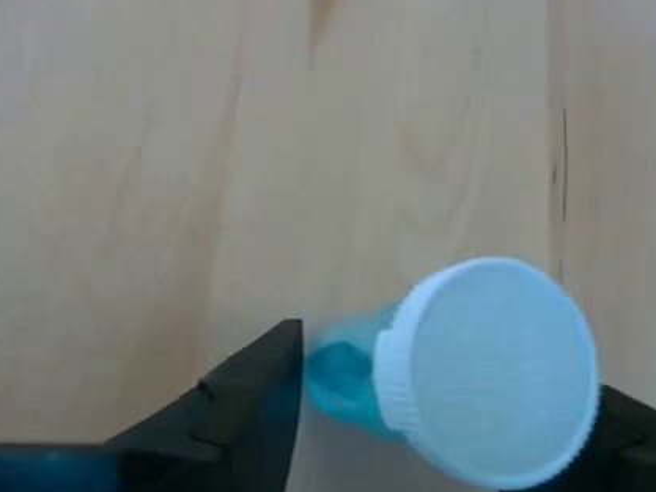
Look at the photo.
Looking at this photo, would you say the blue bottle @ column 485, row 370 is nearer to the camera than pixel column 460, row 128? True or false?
True.

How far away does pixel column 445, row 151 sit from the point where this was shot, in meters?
About 0.142 meters.

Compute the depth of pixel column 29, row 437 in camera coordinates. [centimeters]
About 9.9 centimeters.

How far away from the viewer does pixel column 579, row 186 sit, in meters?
About 0.153 meters.

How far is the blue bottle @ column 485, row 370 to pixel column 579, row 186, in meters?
About 0.115 meters.

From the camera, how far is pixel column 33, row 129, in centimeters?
About 11.3 centimeters.

